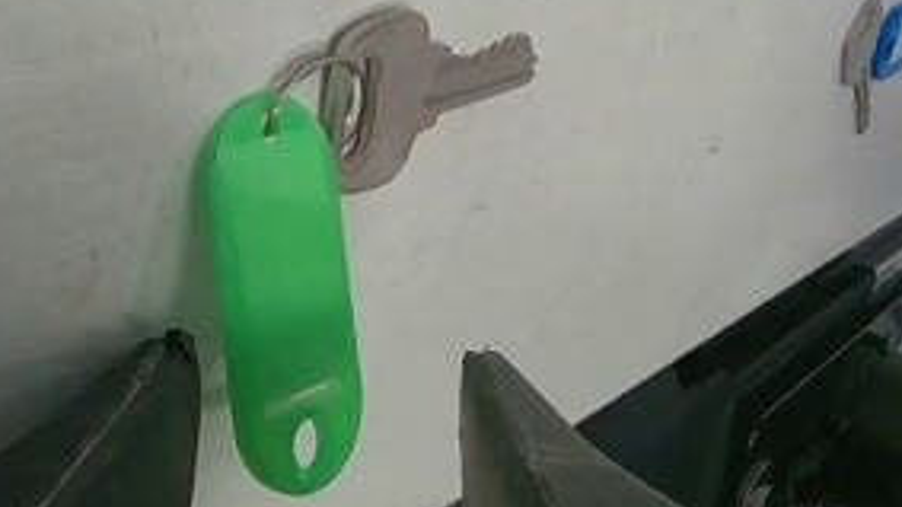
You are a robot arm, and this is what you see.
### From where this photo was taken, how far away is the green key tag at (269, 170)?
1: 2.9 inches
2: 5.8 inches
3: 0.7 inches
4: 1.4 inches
2

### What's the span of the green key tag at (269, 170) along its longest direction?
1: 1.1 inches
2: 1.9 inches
2

